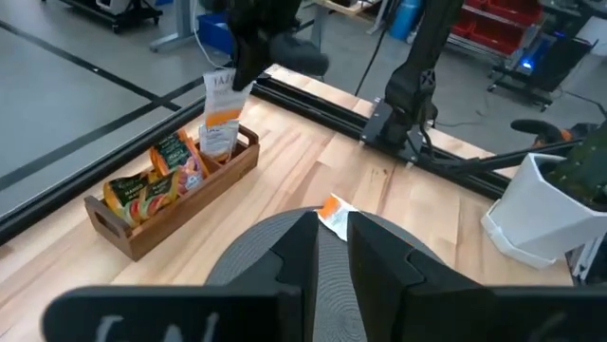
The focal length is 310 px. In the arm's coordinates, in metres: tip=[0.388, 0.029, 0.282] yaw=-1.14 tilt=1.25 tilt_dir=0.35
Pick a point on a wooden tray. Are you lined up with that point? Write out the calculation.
Wooden tray: pixel (136, 240)
Spot straight below the gripper: below the picture
Error right in the picture ~ -0.156 m
Error up in the picture ~ 0.153 m
Picture right, in the arm's axes = (cos(yaw), sin(yaw)) = (cos(-1.14), sin(-1.14)) = (0.418, -0.909)
Picture up, in the arm's axes = (-sin(yaw), cos(yaw)) = (0.909, 0.418)
Move = error right * picture right + error up * picture up = -0.156 * (0.418, -0.909) + 0.153 * (0.909, 0.418) = (0.074, 0.206) m
New position = tip + move = (0.388, 0.029) + (0.074, 0.206) = (0.462, 0.235) m
Length of the move = sqrt(0.074**2 + 0.206**2) = 0.219 m
Lined up (within 0.02 m)? 0.219 >= 0.02, so no
